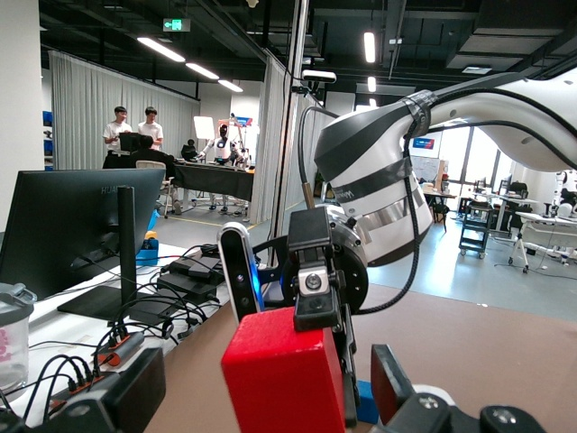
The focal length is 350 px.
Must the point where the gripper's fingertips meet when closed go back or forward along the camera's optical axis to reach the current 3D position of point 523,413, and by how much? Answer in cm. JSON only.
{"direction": "back", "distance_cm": 6.9}

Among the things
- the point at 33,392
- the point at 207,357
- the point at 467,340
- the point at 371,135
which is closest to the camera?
the point at 371,135

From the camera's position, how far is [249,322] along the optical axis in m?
0.236

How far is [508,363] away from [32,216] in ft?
3.916

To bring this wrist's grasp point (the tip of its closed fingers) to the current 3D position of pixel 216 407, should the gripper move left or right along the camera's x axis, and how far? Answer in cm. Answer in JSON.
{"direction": "left", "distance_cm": 12.7}

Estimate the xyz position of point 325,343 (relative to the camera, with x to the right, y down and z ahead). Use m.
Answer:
(0.020, 0.071, 0.203)

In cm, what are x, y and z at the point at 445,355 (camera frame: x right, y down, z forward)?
(41.1, 36.0, 92.3)

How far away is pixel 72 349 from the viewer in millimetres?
753

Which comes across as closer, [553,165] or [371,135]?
[371,135]

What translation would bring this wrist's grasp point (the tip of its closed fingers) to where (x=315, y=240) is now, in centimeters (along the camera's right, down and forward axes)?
(3.0, -4.5, 13.3)

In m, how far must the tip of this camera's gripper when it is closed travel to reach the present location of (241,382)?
0.051

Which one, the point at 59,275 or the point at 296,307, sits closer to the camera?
the point at 296,307

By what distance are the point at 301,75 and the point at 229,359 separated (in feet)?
4.220

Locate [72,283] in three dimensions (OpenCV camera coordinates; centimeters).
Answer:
(-58.4, 16.8, 92.5)

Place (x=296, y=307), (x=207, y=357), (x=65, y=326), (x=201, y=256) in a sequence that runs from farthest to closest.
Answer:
(x=201, y=256) → (x=65, y=326) → (x=207, y=357) → (x=296, y=307)

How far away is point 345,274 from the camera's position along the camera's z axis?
15.11 inches

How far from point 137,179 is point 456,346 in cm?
104.6

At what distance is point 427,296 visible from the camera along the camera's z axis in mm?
1358

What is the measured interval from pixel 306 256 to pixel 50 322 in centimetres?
85.3

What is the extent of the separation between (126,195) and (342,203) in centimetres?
72.1

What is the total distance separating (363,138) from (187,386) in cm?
58.1

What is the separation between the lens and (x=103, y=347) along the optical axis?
0.755 metres

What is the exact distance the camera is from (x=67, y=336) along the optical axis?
80.0cm

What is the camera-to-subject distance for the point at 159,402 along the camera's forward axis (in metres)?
0.145

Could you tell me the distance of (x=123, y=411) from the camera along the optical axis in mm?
114

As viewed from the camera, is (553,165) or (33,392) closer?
(553,165)

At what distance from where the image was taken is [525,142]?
17.47 inches
